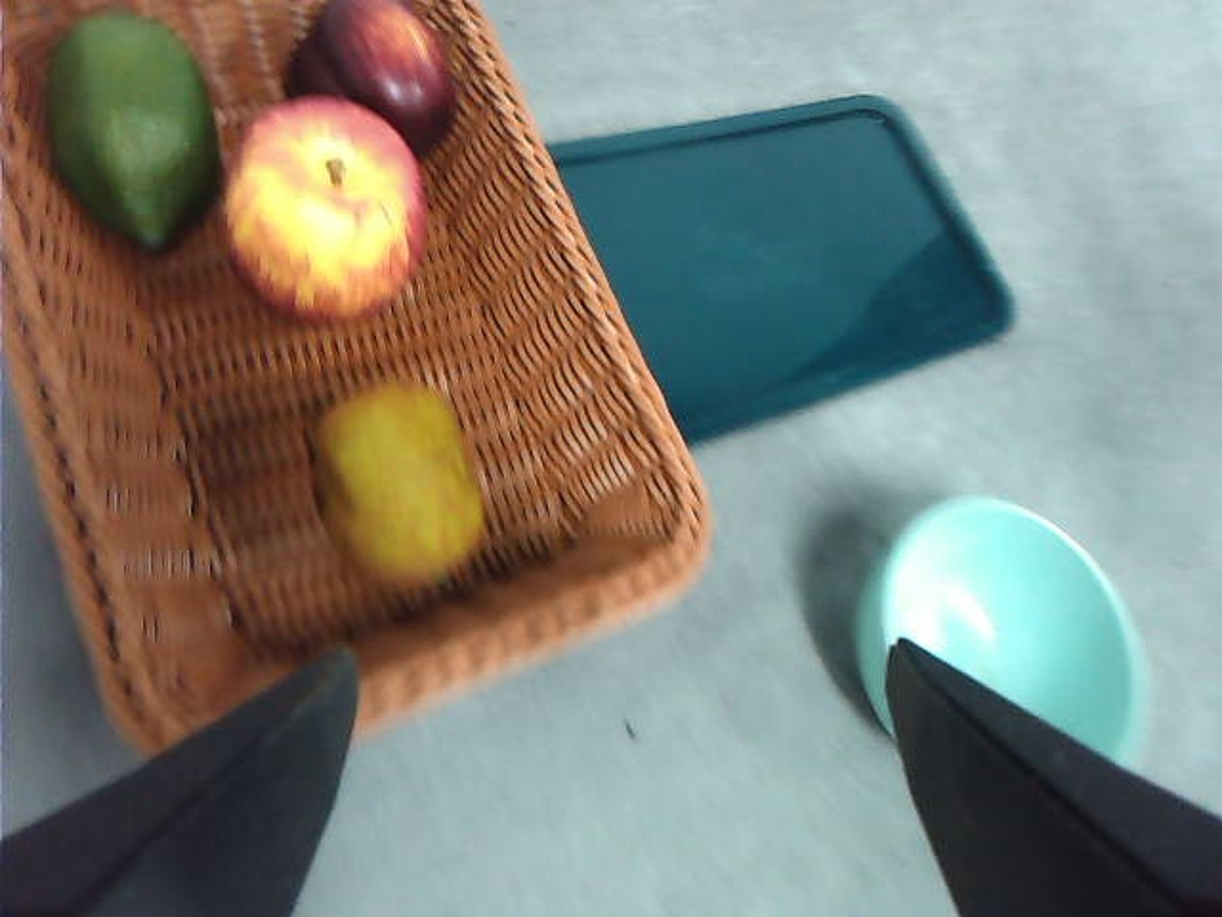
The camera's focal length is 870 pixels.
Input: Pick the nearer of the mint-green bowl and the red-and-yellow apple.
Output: the red-and-yellow apple
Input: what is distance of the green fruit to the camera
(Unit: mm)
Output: roughly 296 mm
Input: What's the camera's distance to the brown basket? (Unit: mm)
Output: roughly 340 mm
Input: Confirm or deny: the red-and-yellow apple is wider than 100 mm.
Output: no
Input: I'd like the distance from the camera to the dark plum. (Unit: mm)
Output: roughly 324 mm
